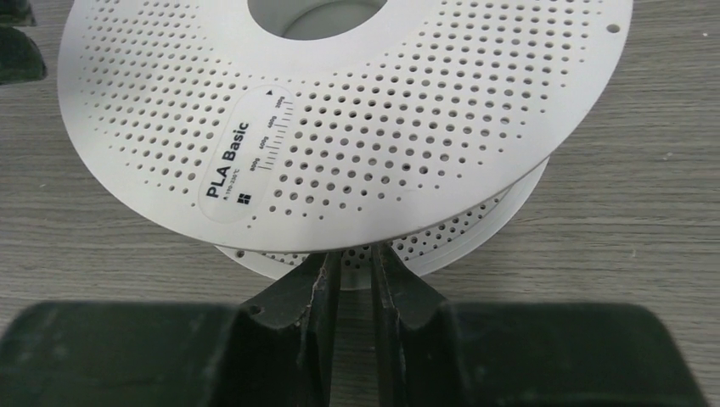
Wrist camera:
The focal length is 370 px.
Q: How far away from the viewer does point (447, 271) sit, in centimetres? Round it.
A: 15
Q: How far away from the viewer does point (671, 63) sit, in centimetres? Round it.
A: 17
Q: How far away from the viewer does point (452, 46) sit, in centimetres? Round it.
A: 11
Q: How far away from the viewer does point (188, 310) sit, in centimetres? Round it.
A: 3
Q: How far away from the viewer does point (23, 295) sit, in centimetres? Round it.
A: 17
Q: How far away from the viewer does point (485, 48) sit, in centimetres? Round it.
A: 11
